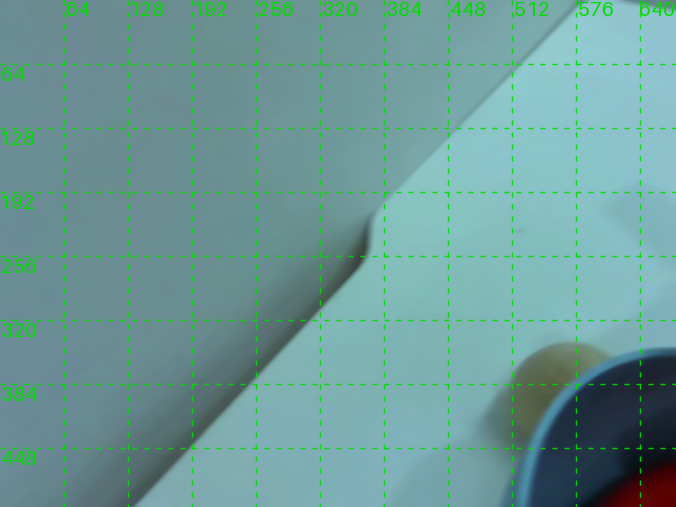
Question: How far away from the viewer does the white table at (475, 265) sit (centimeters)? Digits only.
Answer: 42.8

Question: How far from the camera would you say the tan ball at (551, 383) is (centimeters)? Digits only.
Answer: 31.6

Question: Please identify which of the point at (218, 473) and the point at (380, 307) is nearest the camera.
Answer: point at (218, 473)

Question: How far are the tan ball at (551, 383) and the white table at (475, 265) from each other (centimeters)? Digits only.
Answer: 12.6

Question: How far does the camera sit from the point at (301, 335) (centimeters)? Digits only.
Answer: 40.9

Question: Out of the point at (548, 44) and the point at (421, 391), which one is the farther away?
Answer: point at (548, 44)

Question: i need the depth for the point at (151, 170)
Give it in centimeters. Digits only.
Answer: 29.9

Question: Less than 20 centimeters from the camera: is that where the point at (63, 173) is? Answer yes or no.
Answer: No.

